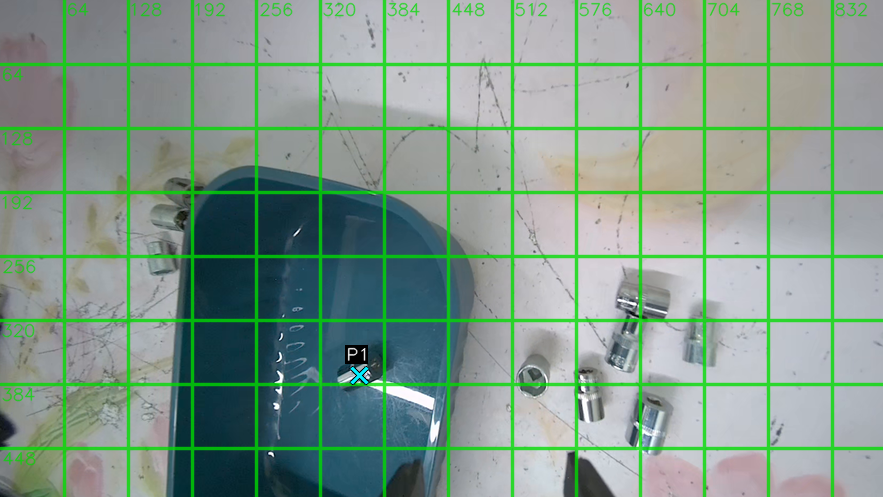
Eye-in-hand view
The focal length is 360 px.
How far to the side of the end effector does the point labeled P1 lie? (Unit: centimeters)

left by 8.7 centimetres

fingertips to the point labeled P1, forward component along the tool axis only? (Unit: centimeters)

12.1 centimetres

